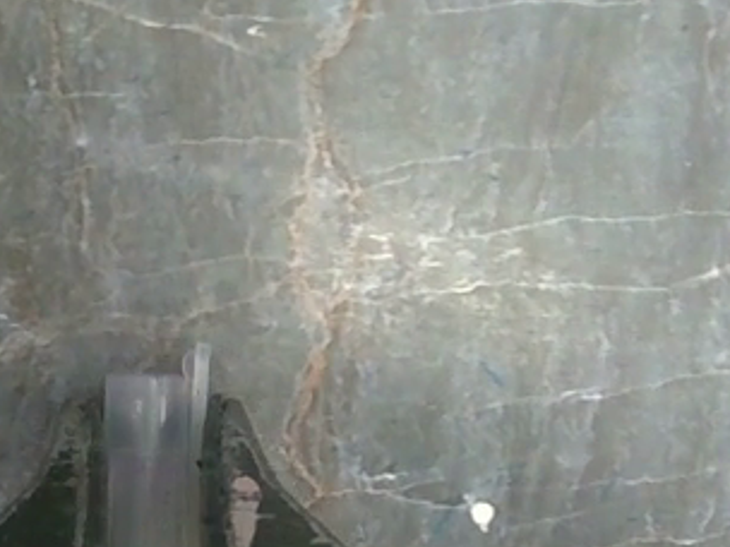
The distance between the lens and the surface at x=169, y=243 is 141 mm.
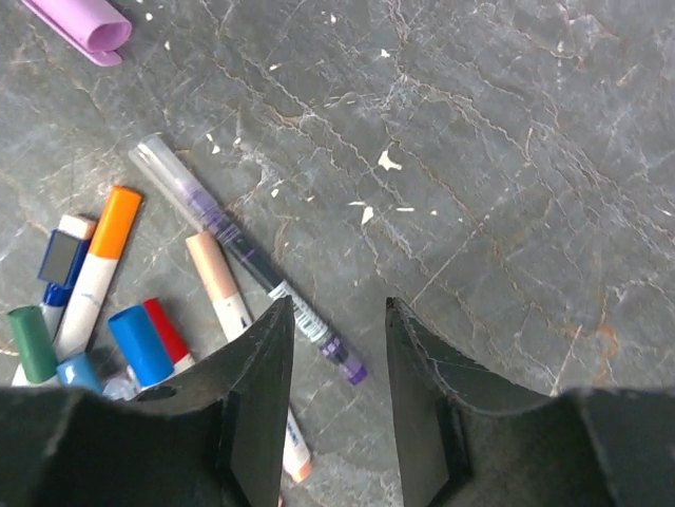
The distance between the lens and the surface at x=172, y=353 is 197 mm.
